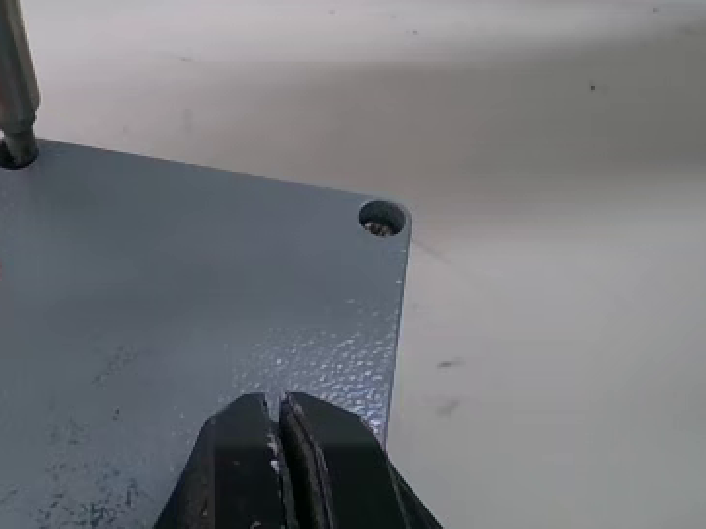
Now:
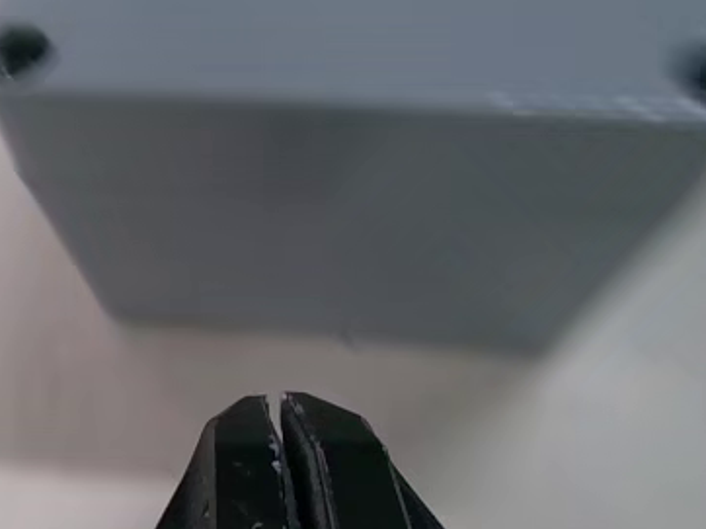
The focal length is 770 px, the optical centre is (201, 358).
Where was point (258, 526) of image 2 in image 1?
on the gripper
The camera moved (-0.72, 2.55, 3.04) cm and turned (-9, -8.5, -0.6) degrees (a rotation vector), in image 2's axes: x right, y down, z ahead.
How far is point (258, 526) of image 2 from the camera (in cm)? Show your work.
In image 1: it moves with the camera, so can't triangulate
Depth by eye ~ 6.7 cm
